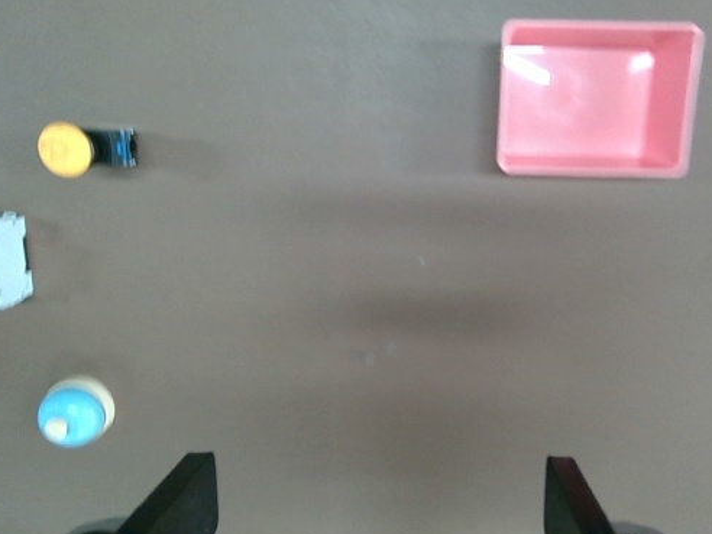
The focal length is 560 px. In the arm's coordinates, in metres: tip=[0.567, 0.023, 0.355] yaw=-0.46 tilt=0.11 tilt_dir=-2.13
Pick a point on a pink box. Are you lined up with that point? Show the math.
Pink box: pixel (598, 94)
Spot straight below the gripper: (411, 242)
Error right in the image ≈ 0.162 m
Error up in the image ≈ 0.130 m
Image right, in the arm's axes = (cos(yaw), sin(yaw)) = (cos(-0.46), sin(-0.46)) = (0.896, -0.444)
Image up, in the arm's axes = (-sin(yaw), cos(yaw)) = (0.444, 0.896)
Move = error right · image right + error up · image up = 0.162 · (0.896, -0.444) + 0.130 · (0.444, 0.896) = (0.203, 0.045) m
Target = tip + move = (0.567, 0.023) + (0.203, 0.045) = (0.770, 0.068) m
Length of the move = √(0.203² + 0.045²) = 0.208 m
Lined up (within 0.02 m)? 0.208 ≥ 0.02, so no
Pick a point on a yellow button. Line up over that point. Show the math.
Yellow button: pixel (64, 148)
Spot straight below the gripper: (411, 242)
Error right in the image ≈ -0.258 m
Error up in the image ≈ 0.091 m
Image right, in the arm's axes = (cos(yaw), sin(yaw)) = (cos(-0.46), sin(-0.46)) = (0.896, -0.444)
Image up, in the arm's axes = (-sin(yaw), cos(yaw)) = (0.444, 0.896)
Move = error right · image right + error up · image up = -0.258 · (0.896, -0.444) + 0.091 · (0.444, 0.896) = (-0.191, 0.196) m
Target = tip + move = (0.567, 0.023) + (-0.191, 0.196) = (0.376, 0.219) m
Length of the move = √((-0.191)² + 0.196²) = 0.274 m
Lined up before moving (within 0.02 m)? 0.274 ≥ 0.02, so no
